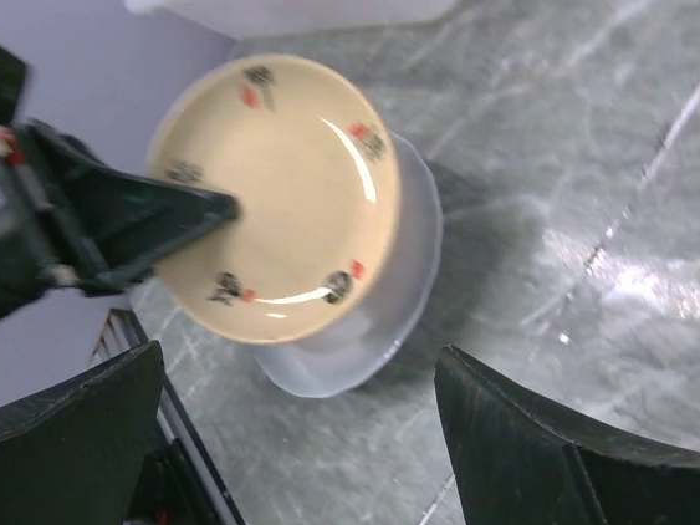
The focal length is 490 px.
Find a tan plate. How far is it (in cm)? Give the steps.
Pixel: (274, 131)
Edge pixels: (266, 56), (285, 340)
Apparent span = √((285 - 266)² + (340 - 56)²) = 285 px
Real span ≈ 14.8 cm
Distance from the camera = focal length · real span / apparent span = 490 · 14.8 / 285 = 25.4 cm
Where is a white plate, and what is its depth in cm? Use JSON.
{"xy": [332, 361], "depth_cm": 30.1}
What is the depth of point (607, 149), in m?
0.241
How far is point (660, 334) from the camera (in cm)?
20.9
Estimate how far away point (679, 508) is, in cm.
4.9
